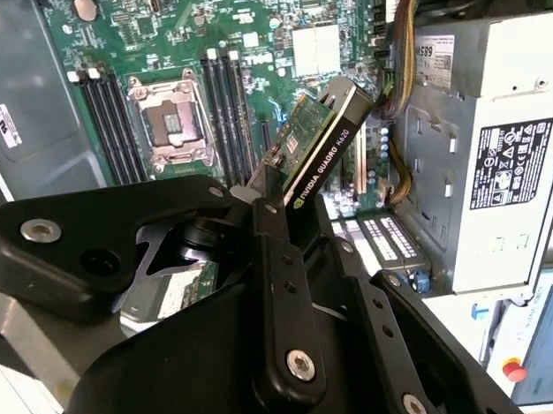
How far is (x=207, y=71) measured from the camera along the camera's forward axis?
0.343m

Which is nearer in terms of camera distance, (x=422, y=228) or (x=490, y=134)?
(x=490, y=134)

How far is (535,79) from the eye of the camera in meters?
0.228

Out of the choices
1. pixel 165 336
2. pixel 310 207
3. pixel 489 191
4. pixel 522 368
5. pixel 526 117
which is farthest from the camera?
pixel 522 368

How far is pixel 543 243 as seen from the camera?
28.5 cm

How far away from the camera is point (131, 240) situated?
0.251 ft

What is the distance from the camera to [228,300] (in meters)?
0.080

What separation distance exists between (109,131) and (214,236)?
314 mm

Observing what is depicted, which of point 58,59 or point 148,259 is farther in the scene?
point 58,59

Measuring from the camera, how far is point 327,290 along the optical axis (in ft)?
0.354

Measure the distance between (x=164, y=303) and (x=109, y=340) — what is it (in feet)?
1.008

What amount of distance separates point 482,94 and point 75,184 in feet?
1.175

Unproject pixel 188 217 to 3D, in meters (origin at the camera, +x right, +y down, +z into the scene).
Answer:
(-0.024, 0.003, 0.096)

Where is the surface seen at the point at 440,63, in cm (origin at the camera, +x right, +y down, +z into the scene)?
(13.0, -11.4, 27.6)

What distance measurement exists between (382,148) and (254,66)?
0.161 metres

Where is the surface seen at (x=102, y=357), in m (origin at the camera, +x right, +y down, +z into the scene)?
(-0.030, 0.026, 0.059)

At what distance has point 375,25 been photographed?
0.333 m

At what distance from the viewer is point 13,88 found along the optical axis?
269mm

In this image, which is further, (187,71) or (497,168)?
(187,71)

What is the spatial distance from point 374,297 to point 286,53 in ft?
1.003

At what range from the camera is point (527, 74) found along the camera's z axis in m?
0.227

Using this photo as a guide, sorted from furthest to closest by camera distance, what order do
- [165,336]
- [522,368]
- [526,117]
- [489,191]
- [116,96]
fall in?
[522,368] → [116,96] → [489,191] → [526,117] → [165,336]

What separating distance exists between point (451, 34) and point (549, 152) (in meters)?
0.111
